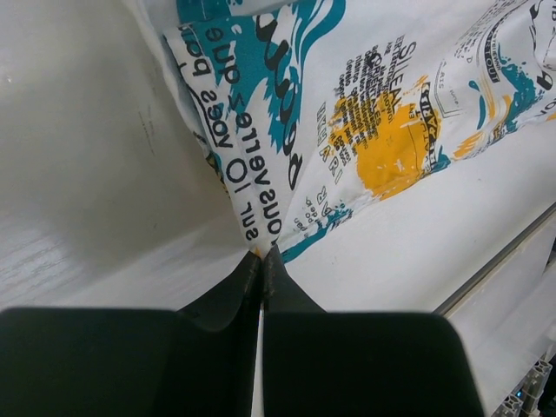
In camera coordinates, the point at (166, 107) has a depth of 130 mm.
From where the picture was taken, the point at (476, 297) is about 373 mm away.
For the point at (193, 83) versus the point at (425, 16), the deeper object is the point at (425, 16).
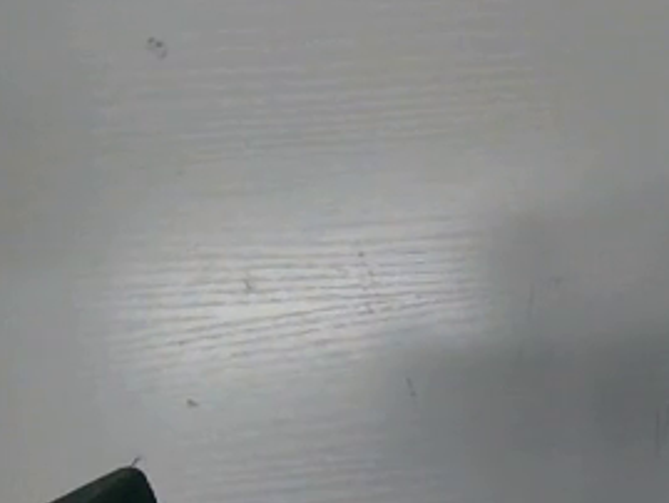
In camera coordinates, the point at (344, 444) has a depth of 319 mm.
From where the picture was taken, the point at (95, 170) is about 335 mm away.
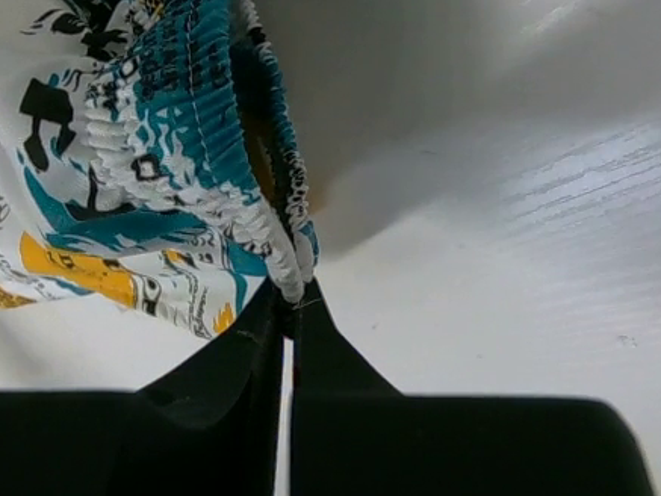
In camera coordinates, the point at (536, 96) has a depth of 129 mm.
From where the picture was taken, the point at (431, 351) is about 204 mm away.
